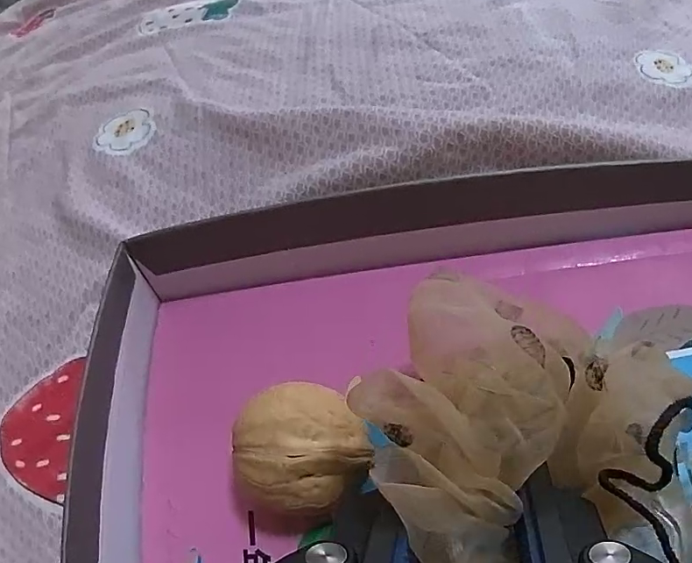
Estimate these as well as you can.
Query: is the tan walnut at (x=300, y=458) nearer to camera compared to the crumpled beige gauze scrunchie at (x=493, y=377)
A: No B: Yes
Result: A: No
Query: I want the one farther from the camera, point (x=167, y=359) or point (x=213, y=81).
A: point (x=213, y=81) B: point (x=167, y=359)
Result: A: point (x=213, y=81)
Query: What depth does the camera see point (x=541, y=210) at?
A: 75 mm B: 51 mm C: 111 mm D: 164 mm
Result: D: 164 mm
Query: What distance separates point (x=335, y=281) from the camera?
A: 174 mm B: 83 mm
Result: A: 174 mm
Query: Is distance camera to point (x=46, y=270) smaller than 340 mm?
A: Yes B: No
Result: A: Yes
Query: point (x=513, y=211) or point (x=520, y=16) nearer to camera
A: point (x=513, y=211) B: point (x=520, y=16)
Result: A: point (x=513, y=211)
